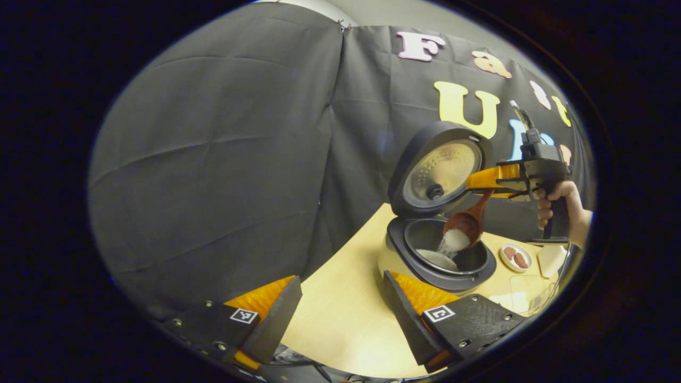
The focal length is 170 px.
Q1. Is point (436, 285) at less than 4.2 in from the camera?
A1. no

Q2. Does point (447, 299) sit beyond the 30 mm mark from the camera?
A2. yes

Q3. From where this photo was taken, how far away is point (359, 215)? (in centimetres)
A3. That's 99.1 cm.

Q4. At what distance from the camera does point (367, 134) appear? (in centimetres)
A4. It's about 81.6 cm away.

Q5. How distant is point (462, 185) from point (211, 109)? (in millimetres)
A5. That's roughly 836 mm.

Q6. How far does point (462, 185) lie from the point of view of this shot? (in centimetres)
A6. Approximately 37.0 cm.

